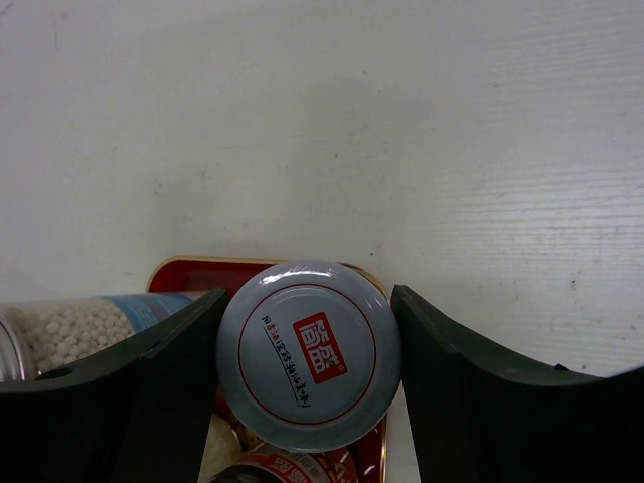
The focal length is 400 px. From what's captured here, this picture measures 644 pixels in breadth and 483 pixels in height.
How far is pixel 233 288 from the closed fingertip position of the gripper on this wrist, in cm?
12.8

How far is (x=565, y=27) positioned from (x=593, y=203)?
3.69 inches

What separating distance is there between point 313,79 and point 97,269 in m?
0.22

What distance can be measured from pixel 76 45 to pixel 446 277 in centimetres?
36.5

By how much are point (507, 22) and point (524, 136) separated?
0.07 m

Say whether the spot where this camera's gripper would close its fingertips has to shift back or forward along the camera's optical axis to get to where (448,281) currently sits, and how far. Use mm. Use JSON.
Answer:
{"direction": "forward", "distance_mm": 67}

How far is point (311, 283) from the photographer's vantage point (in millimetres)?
117

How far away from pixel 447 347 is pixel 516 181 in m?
0.15

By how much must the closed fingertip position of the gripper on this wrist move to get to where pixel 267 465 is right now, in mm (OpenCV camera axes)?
(-20, 79, 27)

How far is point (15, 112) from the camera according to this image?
14.48 inches

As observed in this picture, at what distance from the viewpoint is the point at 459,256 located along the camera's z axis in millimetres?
214

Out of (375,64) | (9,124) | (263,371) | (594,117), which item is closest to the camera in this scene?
(263,371)

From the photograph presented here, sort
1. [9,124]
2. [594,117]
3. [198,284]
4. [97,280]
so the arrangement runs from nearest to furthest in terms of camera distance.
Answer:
[594,117] → [198,284] → [97,280] → [9,124]

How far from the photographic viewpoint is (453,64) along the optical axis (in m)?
0.22

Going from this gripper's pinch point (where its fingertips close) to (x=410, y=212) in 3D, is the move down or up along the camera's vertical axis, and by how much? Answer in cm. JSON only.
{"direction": "up", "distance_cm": 3.8}

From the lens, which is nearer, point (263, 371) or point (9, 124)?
point (263, 371)

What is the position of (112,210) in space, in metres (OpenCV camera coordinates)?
(-0.168, -0.027, 0.312)

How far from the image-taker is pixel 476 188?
8.41 inches

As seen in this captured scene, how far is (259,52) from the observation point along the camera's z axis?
0.27 m

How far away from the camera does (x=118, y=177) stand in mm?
312

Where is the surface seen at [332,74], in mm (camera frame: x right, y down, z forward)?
(6, -108, 250)

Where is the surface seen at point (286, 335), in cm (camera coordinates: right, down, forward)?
(-1.1, 2.6, 11.6)

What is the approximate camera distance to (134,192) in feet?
1.00

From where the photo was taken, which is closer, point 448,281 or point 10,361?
point 10,361

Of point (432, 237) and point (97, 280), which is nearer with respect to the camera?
point (432, 237)

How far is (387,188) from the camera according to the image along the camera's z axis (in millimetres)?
232

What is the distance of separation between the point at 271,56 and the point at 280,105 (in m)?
0.04
